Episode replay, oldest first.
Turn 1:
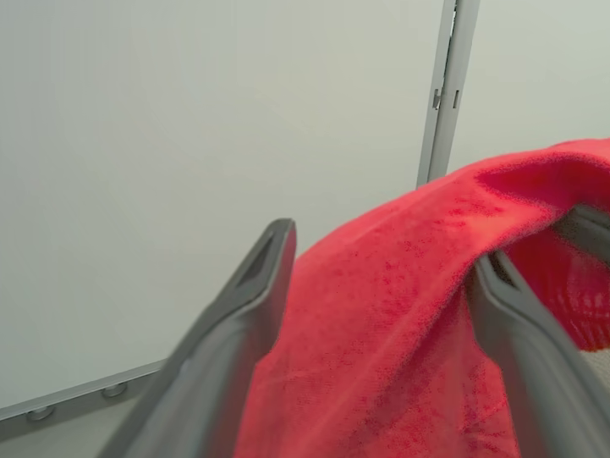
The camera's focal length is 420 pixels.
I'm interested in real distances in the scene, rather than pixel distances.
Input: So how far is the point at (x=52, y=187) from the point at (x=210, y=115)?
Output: Approximately 20.3 cm
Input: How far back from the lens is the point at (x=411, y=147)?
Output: Approximately 75.9 cm
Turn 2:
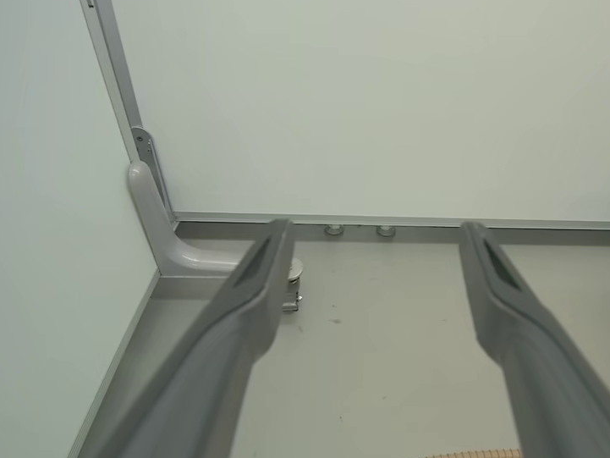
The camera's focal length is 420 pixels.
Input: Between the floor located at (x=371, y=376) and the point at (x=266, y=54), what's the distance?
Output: Approximately 47.2 cm
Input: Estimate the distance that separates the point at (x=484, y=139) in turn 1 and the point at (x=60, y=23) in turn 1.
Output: Approximately 74.8 cm
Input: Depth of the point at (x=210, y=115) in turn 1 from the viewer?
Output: Approximately 56.7 cm
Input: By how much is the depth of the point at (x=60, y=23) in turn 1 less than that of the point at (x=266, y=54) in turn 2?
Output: 11.2 cm
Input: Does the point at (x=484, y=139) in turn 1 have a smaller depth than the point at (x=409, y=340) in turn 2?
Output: No
